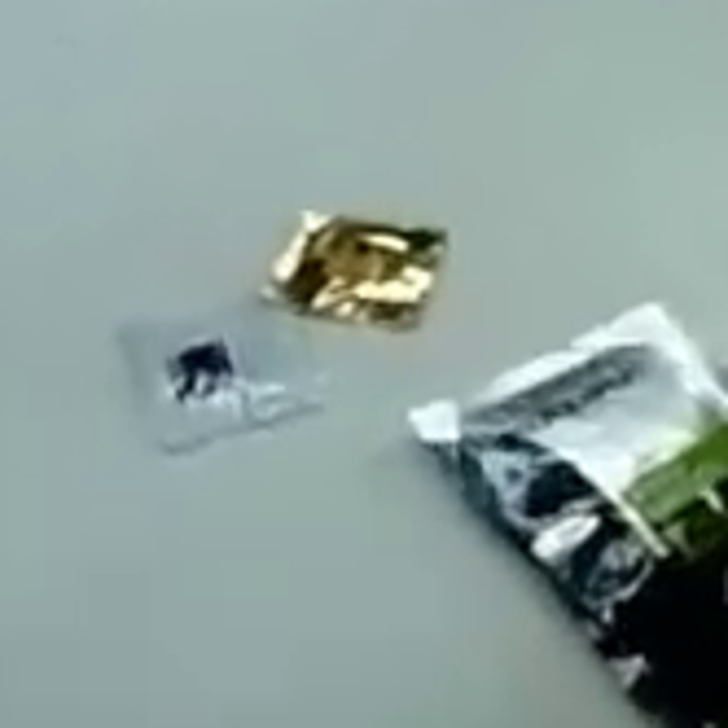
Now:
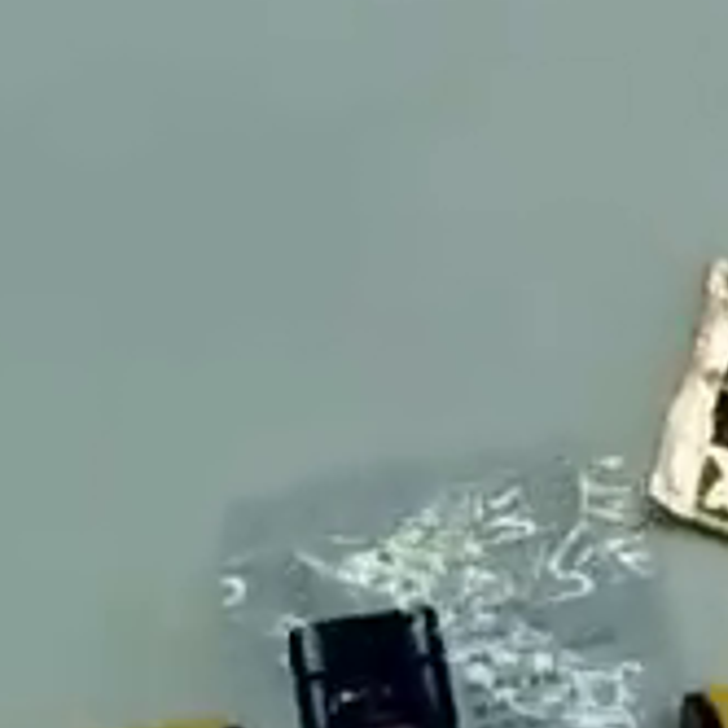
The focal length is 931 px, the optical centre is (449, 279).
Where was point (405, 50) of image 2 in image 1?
[142, 148]
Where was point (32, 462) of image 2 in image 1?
out of view
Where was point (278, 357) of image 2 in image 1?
[101, 282]
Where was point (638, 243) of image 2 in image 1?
[264, 213]
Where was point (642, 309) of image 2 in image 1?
[268, 238]
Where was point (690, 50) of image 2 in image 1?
[293, 125]
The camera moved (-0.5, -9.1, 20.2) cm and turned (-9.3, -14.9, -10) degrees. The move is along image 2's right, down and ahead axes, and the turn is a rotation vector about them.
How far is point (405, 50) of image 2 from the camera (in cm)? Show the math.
In image 1: (142, 148)
Lens distortion: too large to triangulate
Depth by eye ≈ 23.9 cm
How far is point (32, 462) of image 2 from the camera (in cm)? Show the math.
In image 1: out of view, so can't triangulate
Depth by eye ≈ 16.2 cm
